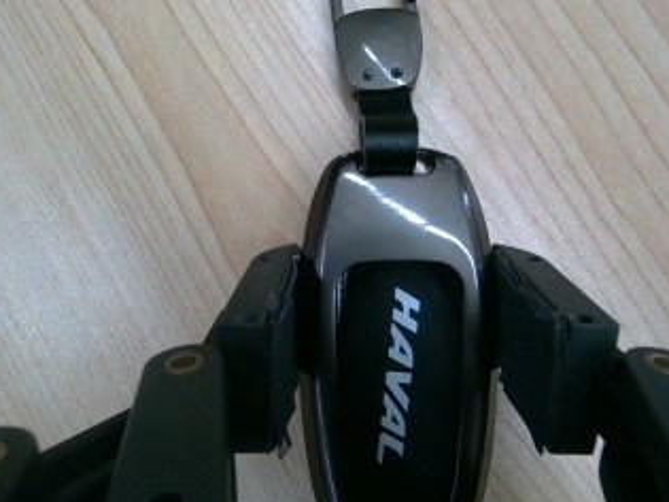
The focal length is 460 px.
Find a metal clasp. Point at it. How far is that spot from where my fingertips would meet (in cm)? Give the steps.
Where the fingertips would meet: pixel (392, 290), depth: about 11.2 cm
Metal clasp: pixel (376, 32), depth: about 10.8 cm
Forward = object depth - fingertip depth = 10.8 - 11.2 = -0.4 cm
Right of the fingertips: about -0.4 cm
Down from the fingertips: about -6.1 cm
Distance = sqrt(forward^2 + right^2 + down^2) = sqrt((-0.4)^2 + (-0.4)^2 + (-6.1)^2) = 6.1 cm
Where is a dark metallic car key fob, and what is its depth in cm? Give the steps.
Pixel: (396, 356)
Edge pixels: (302, 328), (481, 328)
Size in the image = 481 - 302 = 179 px
True size: about 3.3 cm
Distance from the camera = focal length * true size / size in the image = 460 * 3.3 / 179 = 8.5 cm
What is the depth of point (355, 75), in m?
0.10
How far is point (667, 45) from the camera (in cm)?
11.6
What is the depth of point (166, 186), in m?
0.11
